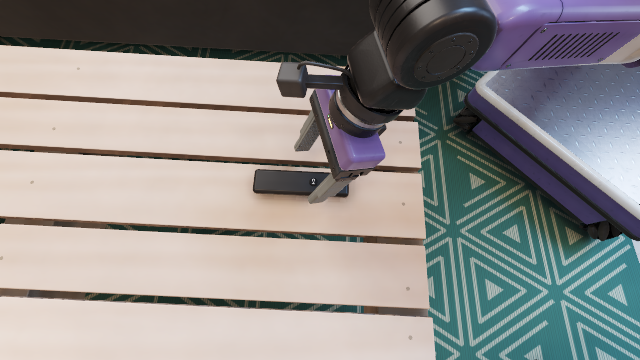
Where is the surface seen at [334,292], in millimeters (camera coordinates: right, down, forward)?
(22, 171, 440)

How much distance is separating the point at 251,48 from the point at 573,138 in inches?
34.20

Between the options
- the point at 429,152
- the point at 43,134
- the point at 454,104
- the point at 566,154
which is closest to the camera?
the point at 43,134

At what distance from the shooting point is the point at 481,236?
775mm

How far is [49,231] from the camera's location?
456 millimetres

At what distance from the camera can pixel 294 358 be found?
409 millimetres

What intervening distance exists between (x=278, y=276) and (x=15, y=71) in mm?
636

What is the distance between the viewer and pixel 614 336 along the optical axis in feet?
2.309

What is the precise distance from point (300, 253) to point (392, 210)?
0.168 m

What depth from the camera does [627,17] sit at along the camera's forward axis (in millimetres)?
218

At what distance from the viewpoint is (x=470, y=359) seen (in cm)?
67.7

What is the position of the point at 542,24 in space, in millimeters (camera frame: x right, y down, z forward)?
(156, -109, 203)

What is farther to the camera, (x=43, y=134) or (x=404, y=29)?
(x=43, y=134)

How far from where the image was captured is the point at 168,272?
0.441 meters

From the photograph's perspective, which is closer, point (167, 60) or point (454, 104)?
point (167, 60)

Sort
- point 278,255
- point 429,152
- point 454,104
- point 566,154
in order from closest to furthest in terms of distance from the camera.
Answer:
1. point 278,255
2. point 566,154
3. point 429,152
4. point 454,104

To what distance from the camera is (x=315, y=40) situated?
2.736ft

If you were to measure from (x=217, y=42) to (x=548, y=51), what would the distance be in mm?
844

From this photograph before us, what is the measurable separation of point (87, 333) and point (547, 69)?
3.551ft

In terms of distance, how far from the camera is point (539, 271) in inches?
29.52

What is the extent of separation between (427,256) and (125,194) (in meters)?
0.683

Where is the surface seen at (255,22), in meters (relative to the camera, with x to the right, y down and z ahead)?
(-0.174, -0.426, 0.784)

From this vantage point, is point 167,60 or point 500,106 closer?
point 167,60
